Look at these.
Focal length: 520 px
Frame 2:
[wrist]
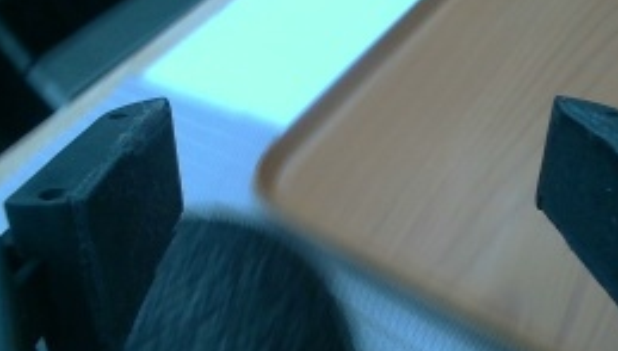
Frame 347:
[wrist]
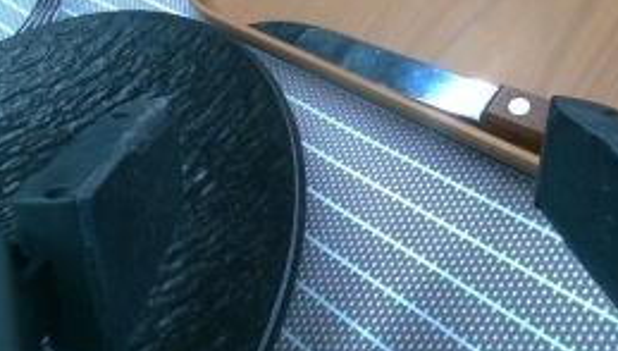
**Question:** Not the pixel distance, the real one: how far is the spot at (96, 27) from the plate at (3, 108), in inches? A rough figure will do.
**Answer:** About 2 inches.

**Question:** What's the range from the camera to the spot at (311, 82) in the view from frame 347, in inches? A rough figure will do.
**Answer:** That's 7 inches.

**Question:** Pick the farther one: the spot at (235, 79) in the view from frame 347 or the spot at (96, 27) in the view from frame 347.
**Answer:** I'd go with the spot at (96, 27) in the view from frame 347.

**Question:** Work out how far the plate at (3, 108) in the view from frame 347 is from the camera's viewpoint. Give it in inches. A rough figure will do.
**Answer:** Around 8 inches.

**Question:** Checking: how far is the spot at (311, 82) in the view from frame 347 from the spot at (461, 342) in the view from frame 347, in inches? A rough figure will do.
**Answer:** About 4 inches, straight-line.

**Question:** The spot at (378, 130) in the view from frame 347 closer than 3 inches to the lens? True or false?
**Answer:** false

